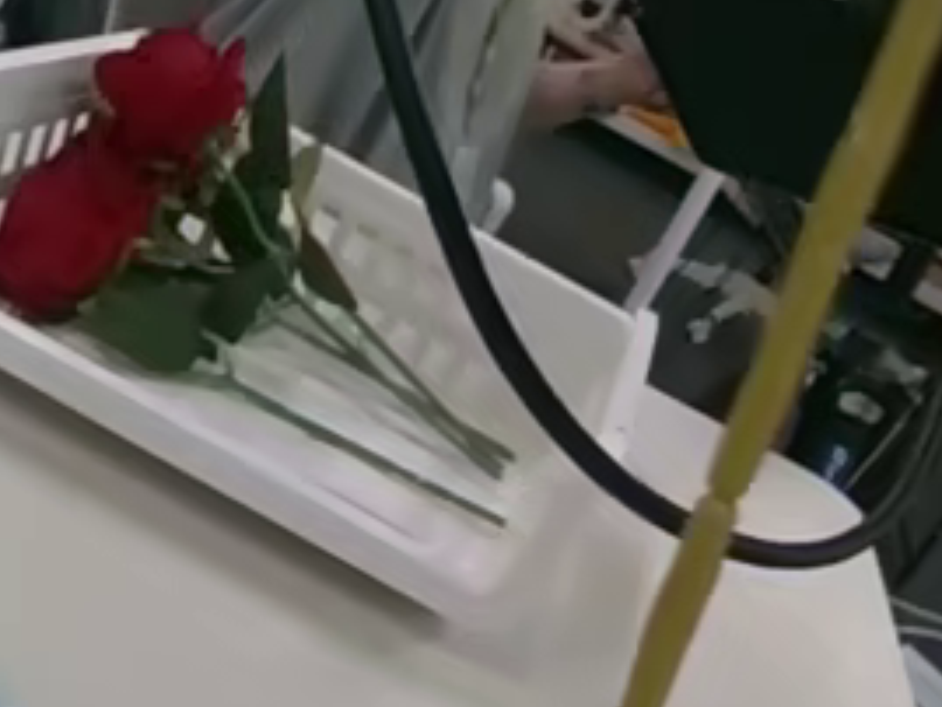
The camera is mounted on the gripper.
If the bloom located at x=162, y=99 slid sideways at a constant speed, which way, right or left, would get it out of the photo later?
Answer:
right
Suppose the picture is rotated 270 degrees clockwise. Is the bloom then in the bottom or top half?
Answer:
bottom
